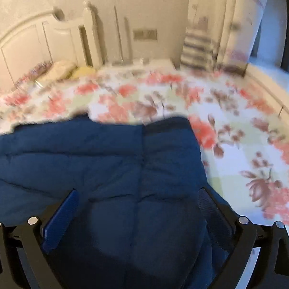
What is the depth value of the jacket @ x=89, y=163?
0.159 m
Quick one: the spot at x=256, y=81 or the floral cover @ x=245, y=158, which is farther out from the camera?
the spot at x=256, y=81
What's the camera depth reading for the striped cloth @ x=197, y=48?
0.648 m
